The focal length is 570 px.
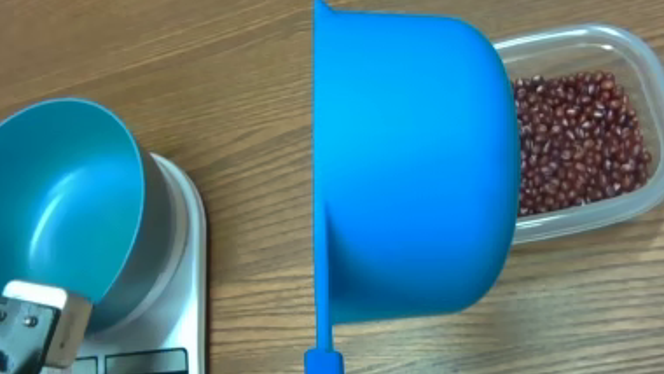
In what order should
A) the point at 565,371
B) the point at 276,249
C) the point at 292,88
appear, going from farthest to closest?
1. the point at 292,88
2. the point at 276,249
3. the point at 565,371

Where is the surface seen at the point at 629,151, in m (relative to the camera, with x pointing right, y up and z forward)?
(0.167, 0.020, 0.314)

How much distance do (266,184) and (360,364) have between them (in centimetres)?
15.3

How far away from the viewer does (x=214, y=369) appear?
39.6cm

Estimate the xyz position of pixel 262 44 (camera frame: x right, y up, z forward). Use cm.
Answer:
(-5.8, 11.9, 48.5)

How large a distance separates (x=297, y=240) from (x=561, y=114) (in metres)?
0.195

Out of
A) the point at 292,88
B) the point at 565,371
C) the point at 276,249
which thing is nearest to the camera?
the point at 565,371

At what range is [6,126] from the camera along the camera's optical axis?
0.394 meters

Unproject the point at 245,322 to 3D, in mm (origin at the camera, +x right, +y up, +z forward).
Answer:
(-61, -97, 401)

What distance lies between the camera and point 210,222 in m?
0.439

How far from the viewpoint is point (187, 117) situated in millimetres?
482

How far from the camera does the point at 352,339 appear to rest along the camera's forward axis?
0.373 m

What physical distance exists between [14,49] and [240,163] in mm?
305

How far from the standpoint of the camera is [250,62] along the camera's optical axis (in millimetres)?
482

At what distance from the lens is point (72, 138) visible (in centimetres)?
41.3

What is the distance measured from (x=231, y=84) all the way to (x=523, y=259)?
0.273m

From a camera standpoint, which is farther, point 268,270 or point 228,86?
point 228,86

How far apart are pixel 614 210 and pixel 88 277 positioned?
13.77 inches

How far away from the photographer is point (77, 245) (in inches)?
16.73

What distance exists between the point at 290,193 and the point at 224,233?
0.195 feet

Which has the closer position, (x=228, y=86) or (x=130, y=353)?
(x=130, y=353)

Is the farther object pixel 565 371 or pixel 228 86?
pixel 228 86

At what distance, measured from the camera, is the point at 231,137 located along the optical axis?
0.461 meters
